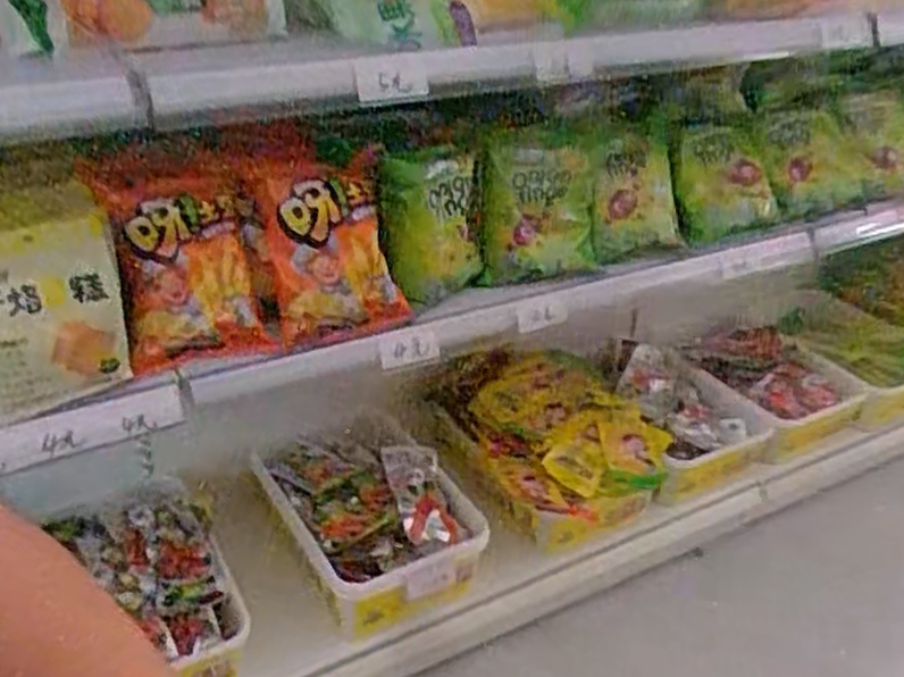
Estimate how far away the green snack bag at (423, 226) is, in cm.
96.6
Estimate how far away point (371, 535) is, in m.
1.145
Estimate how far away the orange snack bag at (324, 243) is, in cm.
89.7
